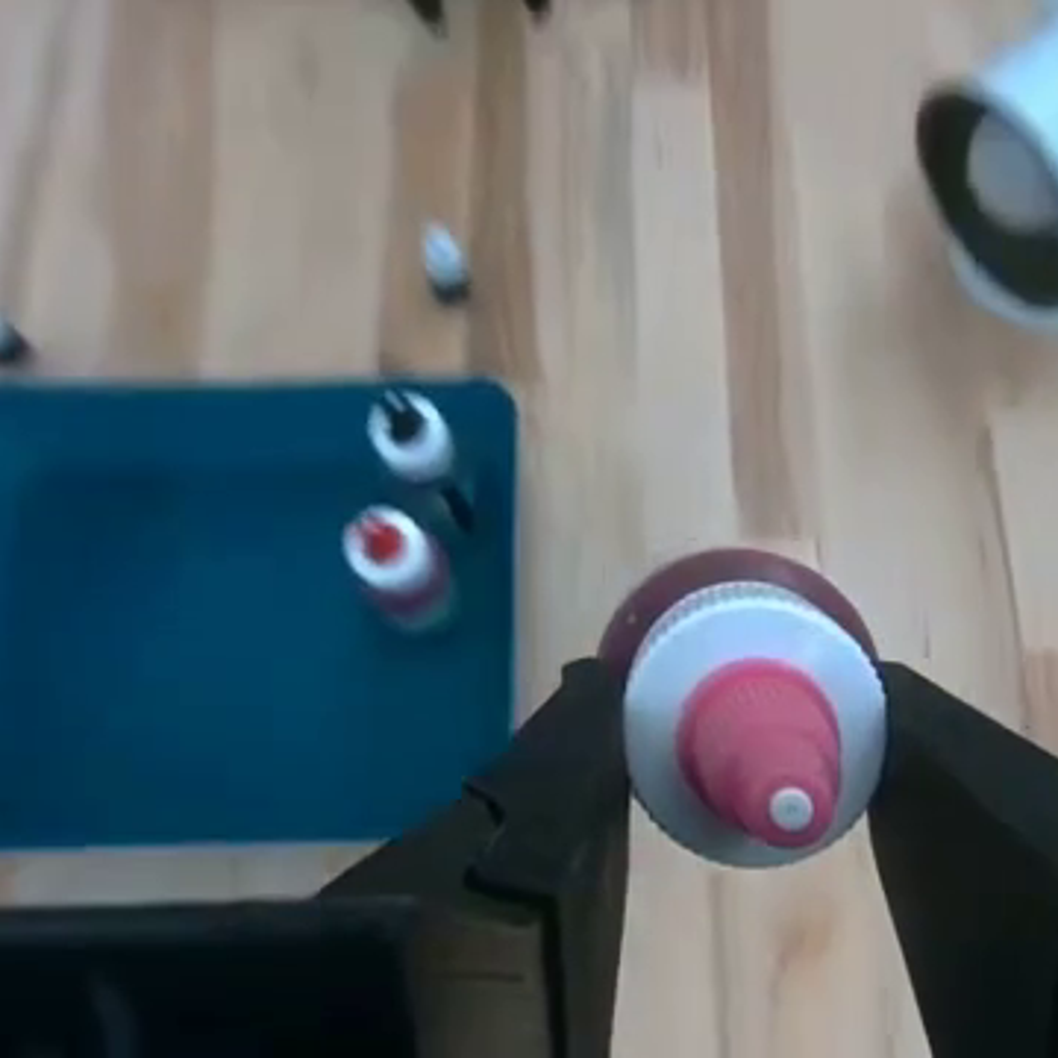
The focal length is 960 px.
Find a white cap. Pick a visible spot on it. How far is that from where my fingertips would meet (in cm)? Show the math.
Where the fingertips would meet: at (746, 697), depth ~ 10.9 cm
White cap: at (418, 456), depth ~ 35.7 cm
Ahead = object depth - fingertip depth = 35.7 - 10.9 = 24.8 cm
Right of the fingertips ~ -9.9 cm
Down from the fingertips ~ -4.8 cm
Straight-line distance = sqrt(ahead**2 + right**2 + down**2) = sqrt(24.8**2 + (-9.9)**2 + (-4.8)**2) = 27.1 cm
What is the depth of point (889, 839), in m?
0.092
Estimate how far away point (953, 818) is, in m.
0.077
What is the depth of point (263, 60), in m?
0.524
